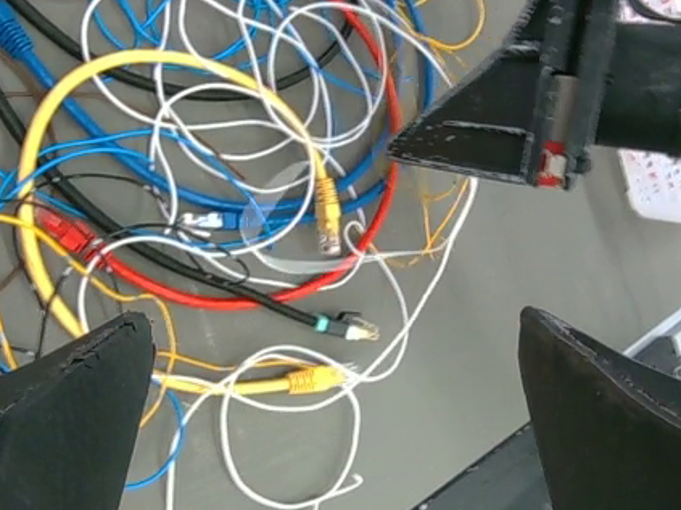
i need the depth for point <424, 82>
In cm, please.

It's about 44.2 centimetres away.

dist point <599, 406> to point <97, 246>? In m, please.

Roughly 0.249 metres in a straight line.

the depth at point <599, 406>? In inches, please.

4.1 inches.

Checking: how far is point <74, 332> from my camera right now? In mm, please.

The depth is 286 millimetres.

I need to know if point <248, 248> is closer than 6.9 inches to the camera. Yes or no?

No

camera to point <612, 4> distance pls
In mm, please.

Point <612, 4> sits about 257 millimetres away.

